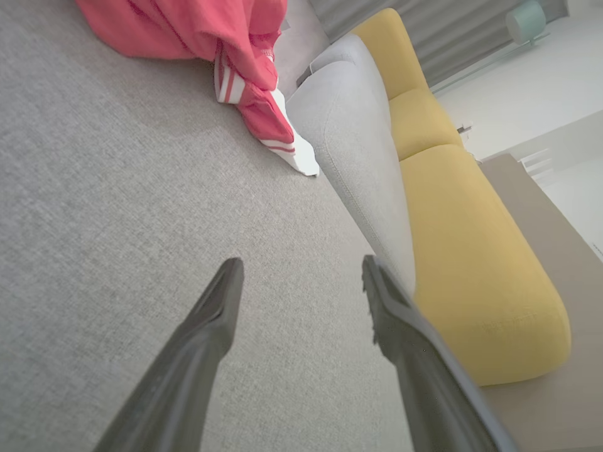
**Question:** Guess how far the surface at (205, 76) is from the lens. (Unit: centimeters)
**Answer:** 25.4 centimeters

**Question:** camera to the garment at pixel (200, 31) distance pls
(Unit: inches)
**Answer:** 6.8 inches

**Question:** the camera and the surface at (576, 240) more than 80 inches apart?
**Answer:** No

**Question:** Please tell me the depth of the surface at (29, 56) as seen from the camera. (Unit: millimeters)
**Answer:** 140 millimeters

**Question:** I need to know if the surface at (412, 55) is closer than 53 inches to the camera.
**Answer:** No

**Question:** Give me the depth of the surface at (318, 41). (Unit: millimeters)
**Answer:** 2774 millimeters

